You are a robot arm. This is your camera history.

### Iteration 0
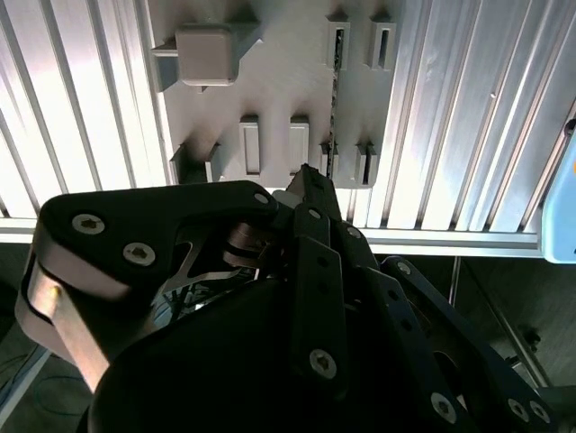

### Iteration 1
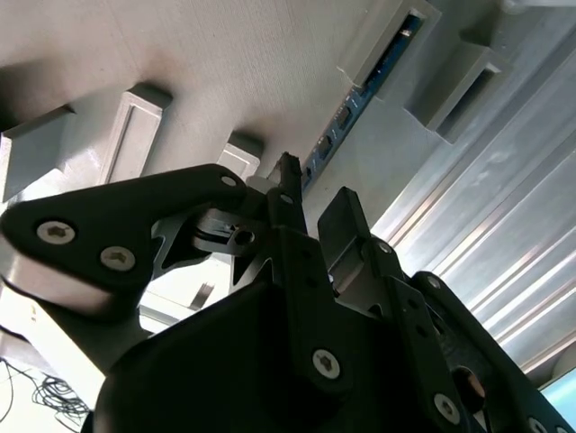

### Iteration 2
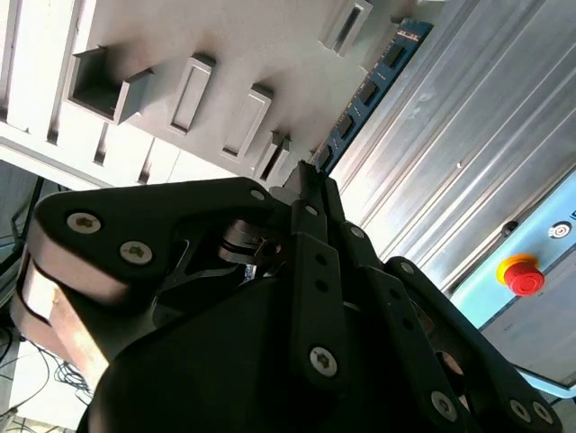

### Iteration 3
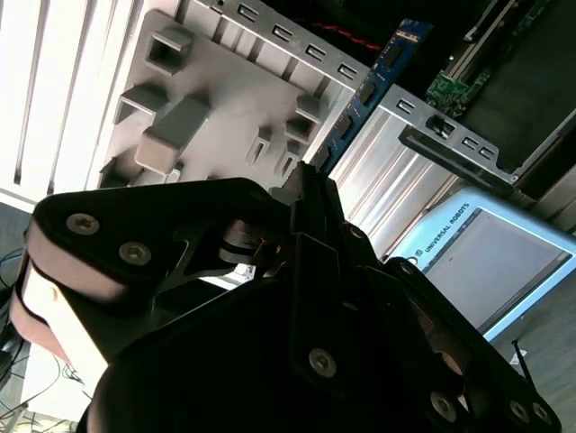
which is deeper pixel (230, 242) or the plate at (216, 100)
plate at (216, 100)
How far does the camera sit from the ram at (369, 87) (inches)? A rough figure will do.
6
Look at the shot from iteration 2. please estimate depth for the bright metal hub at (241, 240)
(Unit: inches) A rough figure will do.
5
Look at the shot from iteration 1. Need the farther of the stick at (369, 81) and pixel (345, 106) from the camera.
pixel (345, 106)
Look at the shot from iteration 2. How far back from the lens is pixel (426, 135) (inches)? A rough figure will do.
12
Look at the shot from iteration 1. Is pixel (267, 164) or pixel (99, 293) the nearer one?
pixel (99, 293)
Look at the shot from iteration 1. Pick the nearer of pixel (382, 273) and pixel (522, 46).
pixel (382, 273)
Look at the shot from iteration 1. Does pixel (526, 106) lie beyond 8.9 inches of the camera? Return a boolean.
False
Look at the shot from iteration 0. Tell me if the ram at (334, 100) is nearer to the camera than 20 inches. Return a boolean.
True
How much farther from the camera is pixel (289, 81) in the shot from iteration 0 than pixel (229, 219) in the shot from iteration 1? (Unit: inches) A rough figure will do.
8
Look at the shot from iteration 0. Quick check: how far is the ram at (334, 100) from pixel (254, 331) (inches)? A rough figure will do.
11
